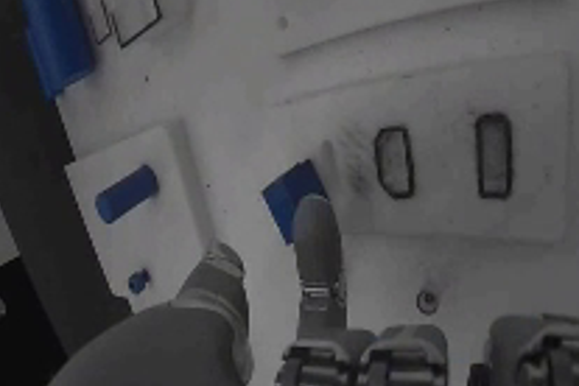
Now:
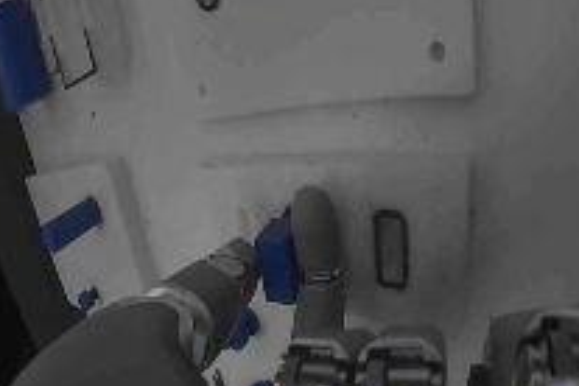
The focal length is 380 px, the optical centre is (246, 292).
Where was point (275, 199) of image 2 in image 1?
[367, 122]
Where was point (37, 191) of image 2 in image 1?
[78, 176]
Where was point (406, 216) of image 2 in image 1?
[510, 117]
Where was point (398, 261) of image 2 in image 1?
[501, 168]
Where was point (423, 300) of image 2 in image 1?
[528, 207]
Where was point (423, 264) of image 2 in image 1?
[526, 168]
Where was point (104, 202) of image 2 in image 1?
[161, 168]
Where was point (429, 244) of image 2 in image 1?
[532, 146]
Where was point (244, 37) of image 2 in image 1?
out of view
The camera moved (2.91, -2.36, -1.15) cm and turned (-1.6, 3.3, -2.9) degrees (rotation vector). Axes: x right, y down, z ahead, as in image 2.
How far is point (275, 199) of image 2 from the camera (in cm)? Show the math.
Match in image 1: (367, 122)
Lens distortion: too large to triangulate
Estimated depth ≈ 14.7 cm
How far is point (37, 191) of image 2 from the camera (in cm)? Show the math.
Match in image 1: (78, 176)
Lens distortion: too large to triangulate
Estimated depth ≈ 28.6 cm
